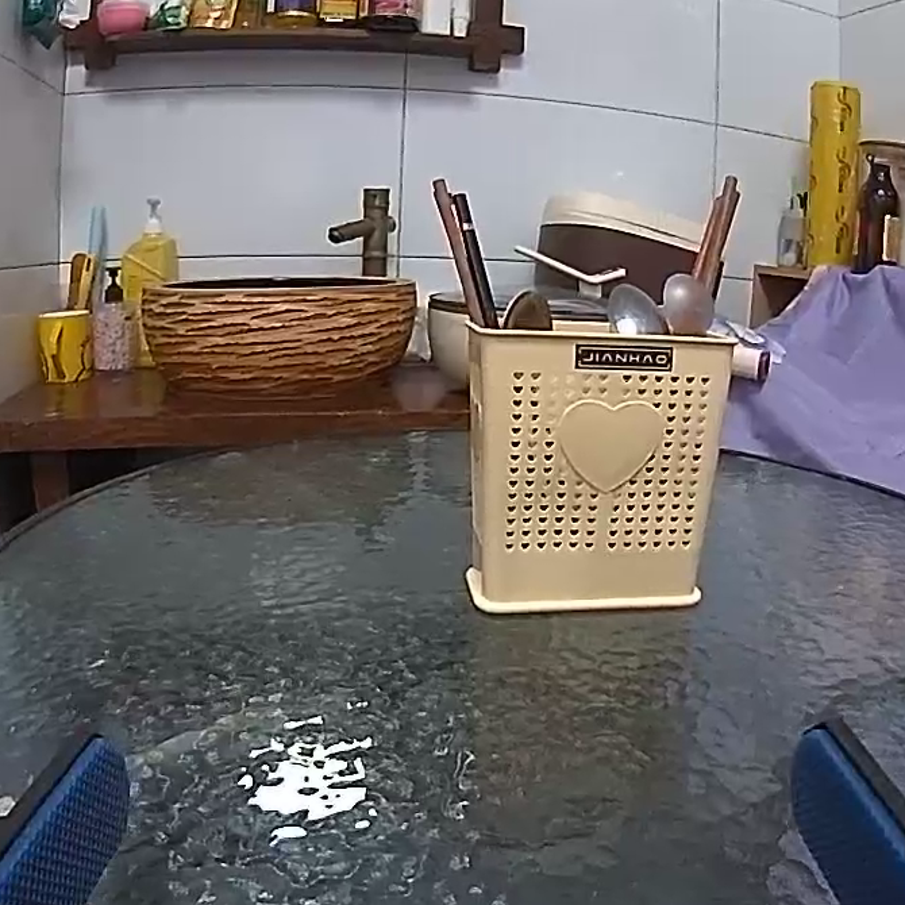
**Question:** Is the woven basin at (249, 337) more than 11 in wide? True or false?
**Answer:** false

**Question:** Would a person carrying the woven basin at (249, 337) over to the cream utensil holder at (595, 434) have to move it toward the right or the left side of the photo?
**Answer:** right

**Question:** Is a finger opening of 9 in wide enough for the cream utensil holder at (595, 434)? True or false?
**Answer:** true

